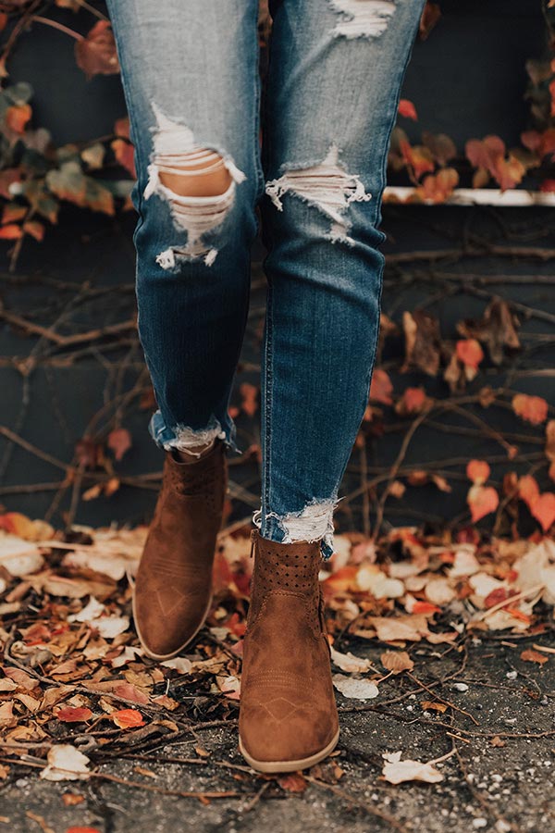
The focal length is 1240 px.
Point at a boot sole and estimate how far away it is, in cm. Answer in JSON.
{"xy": [289, 763], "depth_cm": 122.0}
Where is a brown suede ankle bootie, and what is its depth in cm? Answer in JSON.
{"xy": [287, 664], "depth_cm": 127.1}
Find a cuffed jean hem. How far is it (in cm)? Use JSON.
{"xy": [191, 434], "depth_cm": 140.9}
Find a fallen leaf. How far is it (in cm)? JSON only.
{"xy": [408, 770], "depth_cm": 124.7}
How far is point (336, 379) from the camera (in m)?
1.254
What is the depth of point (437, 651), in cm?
154.8
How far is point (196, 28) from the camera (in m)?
1.169
